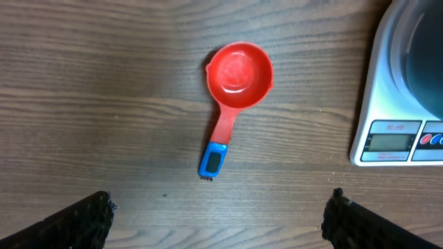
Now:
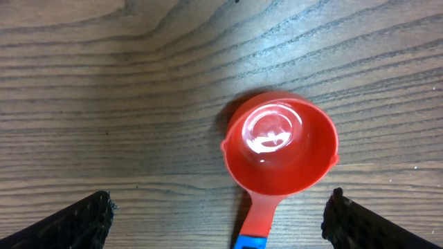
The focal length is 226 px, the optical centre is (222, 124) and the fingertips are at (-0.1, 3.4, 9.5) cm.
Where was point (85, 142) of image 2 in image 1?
[108, 66]
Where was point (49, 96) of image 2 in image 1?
[88, 29]
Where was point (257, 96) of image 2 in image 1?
[230, 44]
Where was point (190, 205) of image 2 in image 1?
[176, 123]
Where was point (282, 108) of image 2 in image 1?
[243, 56]
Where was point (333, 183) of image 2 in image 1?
[272, 116]
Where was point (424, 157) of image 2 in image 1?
[325, 104]
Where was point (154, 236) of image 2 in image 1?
[145, 147]
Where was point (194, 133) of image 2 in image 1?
[186, 69]
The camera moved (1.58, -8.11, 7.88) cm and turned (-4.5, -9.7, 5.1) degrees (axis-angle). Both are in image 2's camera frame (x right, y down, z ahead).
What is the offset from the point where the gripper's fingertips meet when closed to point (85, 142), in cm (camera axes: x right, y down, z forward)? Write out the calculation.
Same point in image 1: (108, 66)
Lens distortion: small
Without the rotation = (108, 66) rotated by (4.5, 9.7, -5.1) degrees = (146, 60)
Disparity in y = 60 − 142 = -82 px
Pixels from centre = 60 − 124 = -64 px
Depth = (focal length × move down − pixels from centre × move ahead) ÷ disparity = (226 × (-8.11) − (-64) × 7.88) ÷ (-82) = (-1832.86 − (-504.32)) ÷ (-82) = -1328.54 ÷ (-82) = 16.2 cm
Right of the camera = (x − centre x) × depth ÷ focal length = (85 − 222) × 16.2 ÷ 226 = -9.8 cm
Down from the camera = (y − centre y) × depth ÷ focal length = (142 − 124) × 16.2 ÷ 226 = 1.3 cm
From the fingertips = (right, down, depth) − fingertips = (-9.8, 1.3, 16.2) − (-0.1, 3.4, 9.5) = (-9.7, -2.1, 6.7) cm
Between the fingers? no
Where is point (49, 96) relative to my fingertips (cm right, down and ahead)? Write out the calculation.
Same point in image 1: (88, 29)
Lens distortion: small
Without the rotation = (88, 29) rotated by (4.5, 9.7, -5.1) degrees = (124, 27)
Disparity in x = 124 − 49 = 75 px
Pixels from centre = 124 − 222 = -98 px
Depth = (focal length × move right − pixels from centre × move ahead) ÷ disparity = (226 × 1.58 − (-98) × 7.88) ÷ 75 = (357.08 − (-772.24)) ÷ 75 = 1129.32 ÷ 75 = 15.1 cm
Right of the camera = (x − centre x) × depth ÷ focal length = (49 − 222) × 15.1 ÷ 226 = -11.6 cm
Down from the camera = (y − centre y) × depth ÷ focal length = (96 − 124) × 15.1 ÷ 226 = -1.9 cm
From the fingertips = (right, down, depth) − fingertips = (-11.6, -1.9, 15.1) − (-0.1, 3.4, 9.5) = (-11.5, -5.3, 5.6) cm
Between the fingers? no
